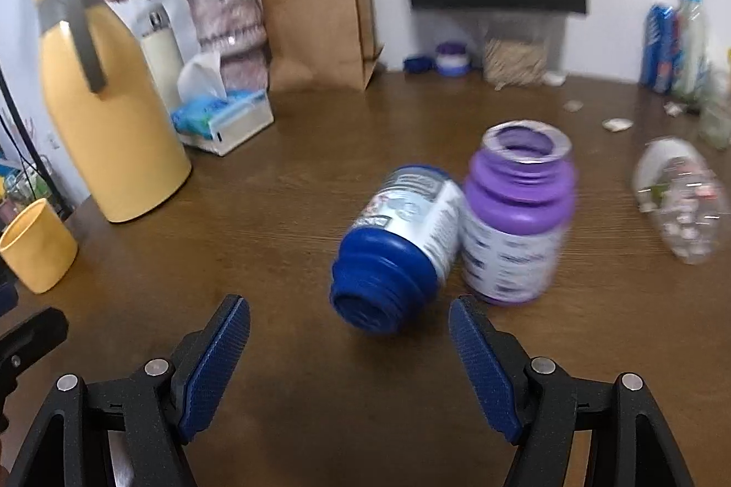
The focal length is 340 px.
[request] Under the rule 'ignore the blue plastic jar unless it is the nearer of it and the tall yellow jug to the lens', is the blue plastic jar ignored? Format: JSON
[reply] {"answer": "no"}
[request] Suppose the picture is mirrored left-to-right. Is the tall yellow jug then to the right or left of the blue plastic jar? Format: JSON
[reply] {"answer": "right"}
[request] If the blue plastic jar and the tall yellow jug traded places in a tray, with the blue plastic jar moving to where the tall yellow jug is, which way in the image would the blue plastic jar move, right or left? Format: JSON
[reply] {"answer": "left"}
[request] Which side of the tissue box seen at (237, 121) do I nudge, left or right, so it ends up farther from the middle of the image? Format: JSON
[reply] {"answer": "right"}
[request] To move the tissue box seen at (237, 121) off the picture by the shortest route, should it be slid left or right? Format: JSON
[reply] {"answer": "left"}
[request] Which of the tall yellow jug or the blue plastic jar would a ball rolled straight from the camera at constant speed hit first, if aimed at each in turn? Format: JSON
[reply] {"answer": "the blue plastic jar"}
